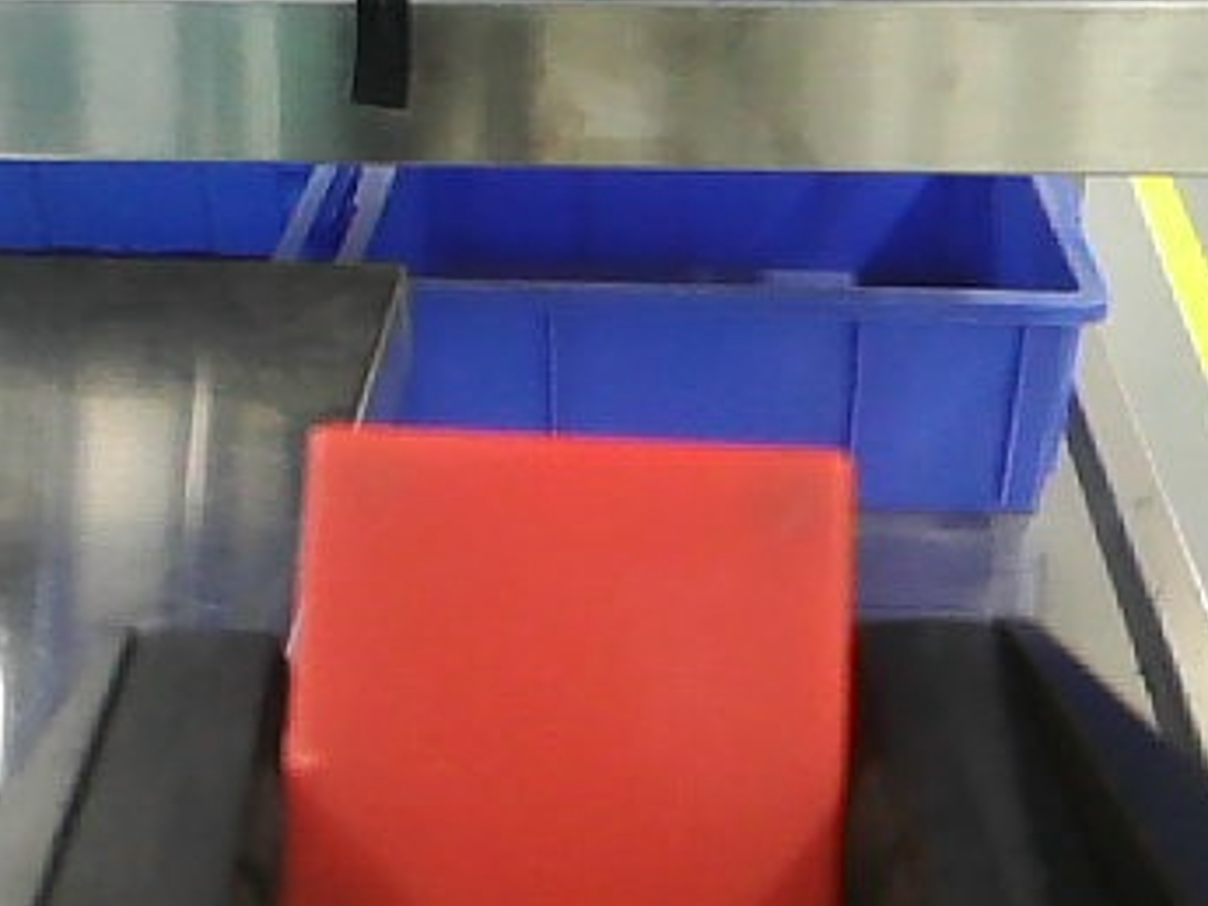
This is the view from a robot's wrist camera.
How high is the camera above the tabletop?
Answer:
~292 mm
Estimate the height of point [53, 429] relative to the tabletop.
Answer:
~0 mm
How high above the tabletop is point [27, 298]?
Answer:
~0 mm
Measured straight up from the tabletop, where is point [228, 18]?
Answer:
~95 mm
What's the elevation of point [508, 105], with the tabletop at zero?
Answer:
~67 mm
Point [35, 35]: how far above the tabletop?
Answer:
~89 mm
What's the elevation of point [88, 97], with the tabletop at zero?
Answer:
~68 mm
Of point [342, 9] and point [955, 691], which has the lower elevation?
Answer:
Point [342, 9]
